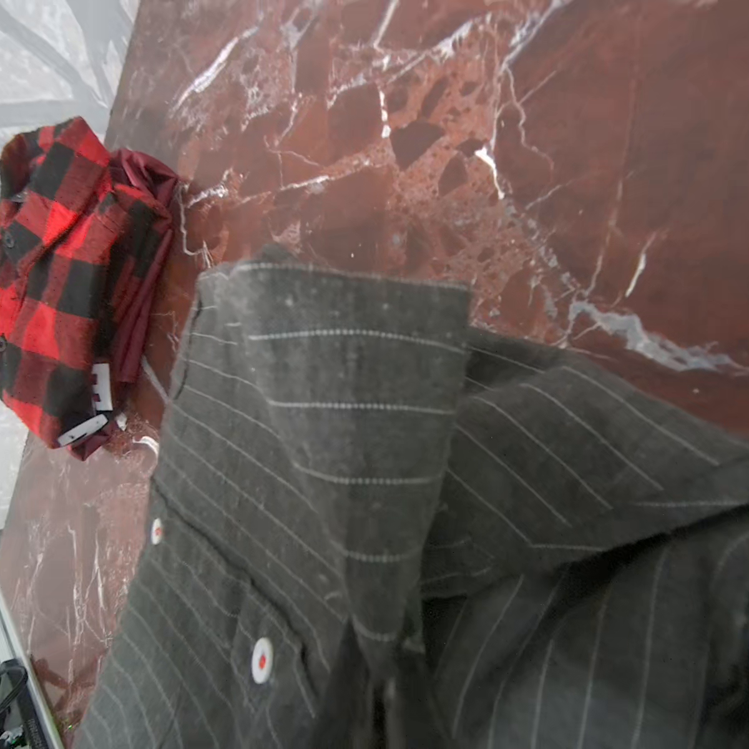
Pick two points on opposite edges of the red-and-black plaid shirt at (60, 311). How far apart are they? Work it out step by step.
Actual size ~ 22.3 cm
Edge pixels: (35, 434), (97, 139)
Size in the image = sqrt((97 - 35)**2 + (434 - 139)**2) = 301 px
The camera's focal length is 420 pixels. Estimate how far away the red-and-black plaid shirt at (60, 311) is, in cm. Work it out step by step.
Distance from the camera = focal length * actual size / size in the image = 420 * 22.3 / 301 = 31.1 cm
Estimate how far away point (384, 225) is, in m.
0.209
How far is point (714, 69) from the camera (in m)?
0.135
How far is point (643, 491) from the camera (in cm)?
10.8
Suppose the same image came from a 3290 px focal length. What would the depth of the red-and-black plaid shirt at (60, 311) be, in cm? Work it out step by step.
Distance from the camera = focal length * actual size / size in the image = 3290 * 22.3 / 301 = 243.7 cm
